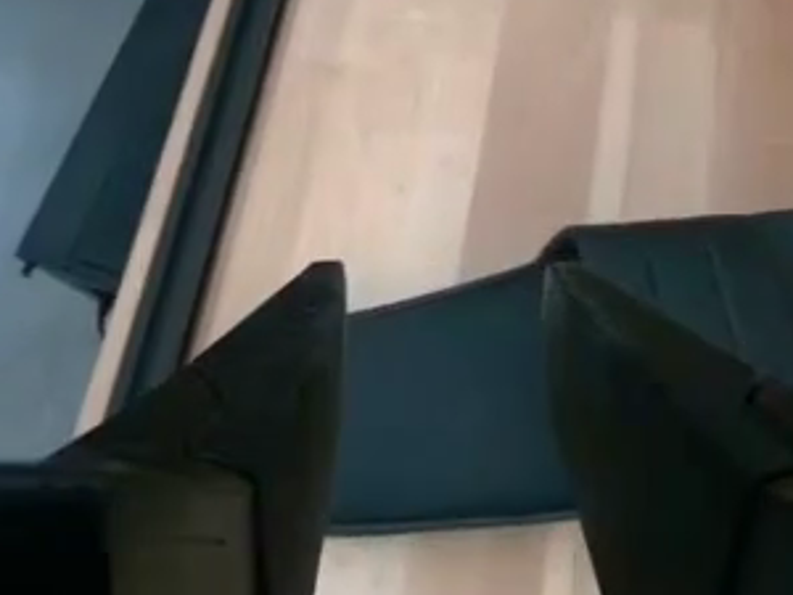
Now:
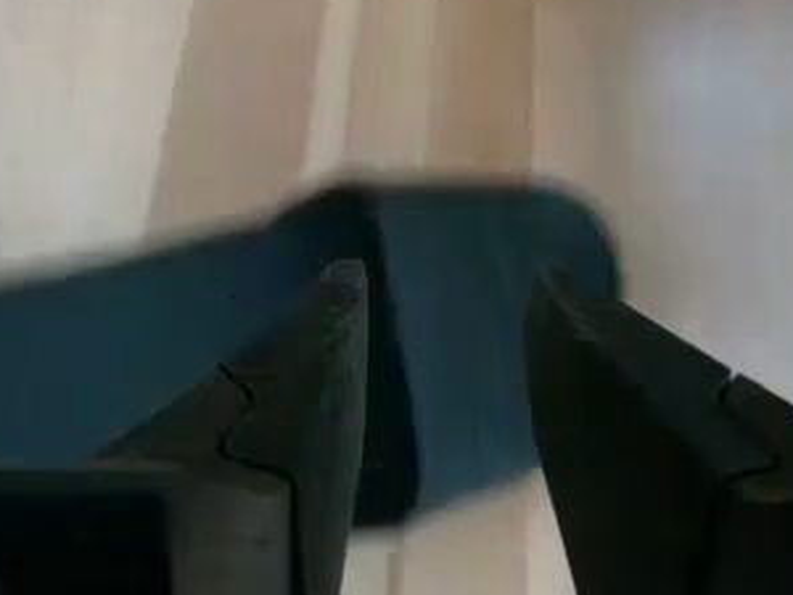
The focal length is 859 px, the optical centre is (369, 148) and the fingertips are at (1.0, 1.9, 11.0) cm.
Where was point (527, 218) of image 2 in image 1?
[764, 239]
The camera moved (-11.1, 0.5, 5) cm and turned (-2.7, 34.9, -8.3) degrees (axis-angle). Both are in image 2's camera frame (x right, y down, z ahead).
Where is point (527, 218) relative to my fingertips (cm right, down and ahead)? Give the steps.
Same point in image 1: (764, 239)
Lens distortion: small
With the camera's turn undone = (764, 239) rotated by (2.7, -34.9, 8.3) degrees = (203, 207)
Parallax in x = 203 - 527 = -324 px
Pixels from centre = 203 - 369 = -166 px
Depth = (focal length * move right - pixels from centre * move ahead) / parallax = (859 * (-11.1) - (-166) * 5) / (-324) = (-9534.9 - (-830)) / (-324) = -8704.9 / (-324) = 26.9 cm
Right of the camera = (x - centre x) * depth / focal length = (527 - 369) * 26.9 / 859 = 4.9 cm
Down from the camera = (y - centre y) * depth / focal length = (218 - 148) * 26.9 / 859 = 2.2 cm
Offset = (right, down, depth) - fingertips = (4.9, 2.2, 26.9) - (1.0, 1.9, 11.0) = (3.9, 0.3, 15.9) cm
Would closing now pinch that exact spot? no
